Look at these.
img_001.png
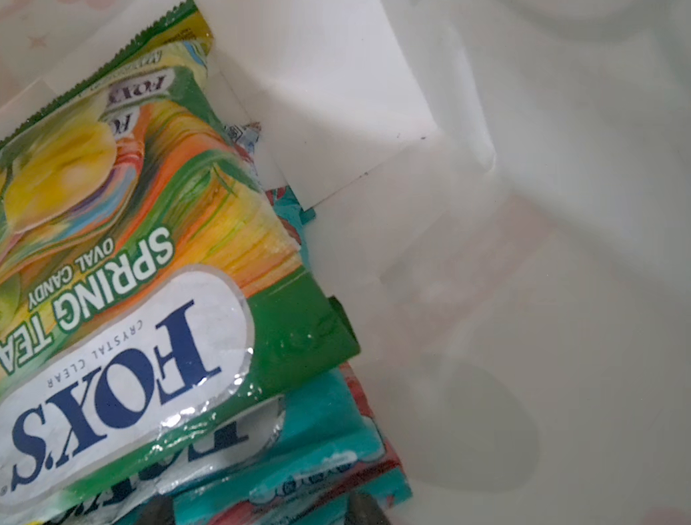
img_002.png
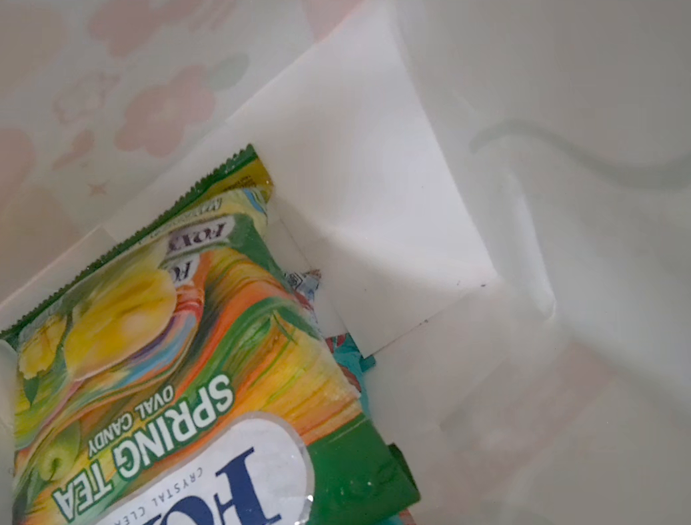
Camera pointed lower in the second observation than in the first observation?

No.

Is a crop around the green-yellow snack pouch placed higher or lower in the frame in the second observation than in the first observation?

Lower.

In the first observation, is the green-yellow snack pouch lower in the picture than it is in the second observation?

No.

